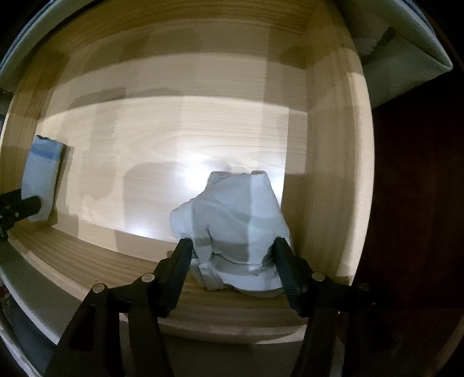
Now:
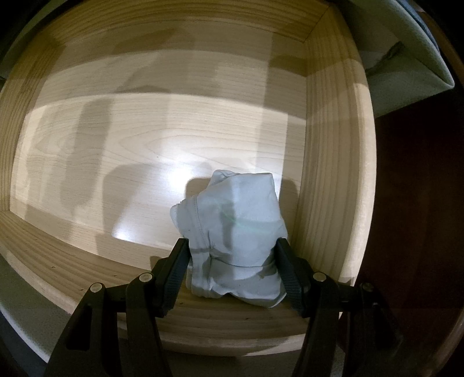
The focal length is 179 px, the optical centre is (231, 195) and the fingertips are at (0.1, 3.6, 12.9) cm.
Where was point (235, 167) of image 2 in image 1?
[237, 163]
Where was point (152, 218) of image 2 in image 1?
[163, 215]
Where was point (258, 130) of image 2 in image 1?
[258, 125]
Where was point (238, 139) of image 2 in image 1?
[239, 136]
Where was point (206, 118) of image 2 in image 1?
[207, 117]
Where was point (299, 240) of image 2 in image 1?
[303, 231]
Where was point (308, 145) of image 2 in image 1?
[310, 137]
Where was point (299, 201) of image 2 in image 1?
[302, 192]
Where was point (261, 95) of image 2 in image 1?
[261, 91]
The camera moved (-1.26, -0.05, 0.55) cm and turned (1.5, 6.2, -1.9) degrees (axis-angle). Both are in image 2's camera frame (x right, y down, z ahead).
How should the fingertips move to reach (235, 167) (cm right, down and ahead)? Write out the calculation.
Same point in image 1: (237, 163)
Lens distortion: small
Corrected for the turn = (237, 163) rotated by (-1.5, -6.2, 1.9) degrees = (219, 168)
Parallax in x = 219 - 235 = -16 px
Pixels from centre = 219 - 231 = -12 px
Depth = (focal length * move right - pixels from centre * move ahead) / parallax = (179 * (-1.26) - (-12) * 0.55) / (-16) = (-225.54 - (-6.6)) / (-16) = -218.94 / (-16) = 13.7 cm
Right of the camera = (x - centre x) * depth / focal length = (235 - 231) * 13.7 / 179 = 0.3 cm
Down from the camera = (y - centre y) * depth / focal length = (167 - 195) * 13.7 / 179 = -2.1 cm
Offset = (right, down, depth) - fingertips = (0.3, -2.1, 13.7) - (0.1, 3.6, 12.9) = (0.2, -5.7, 0.8) cm
Is that point where the fingertips would close? no
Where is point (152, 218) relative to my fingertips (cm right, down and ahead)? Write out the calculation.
Same point in image 1: (163, 215)
Lens distortion: too large to triangulate
Estimated depth ≈ 13.7 cm
Right of the camera ≈ -6.5 cm
Down from the camera ≈ 1.9 cm
Offset = (right, down, depth) - fingertips = (-6.5, 1.9, 13.7) - (0.1, 3.6, 12.9) = (-6.6, -1.7, 0.8) cm
Is that point where the fingertips would close? no
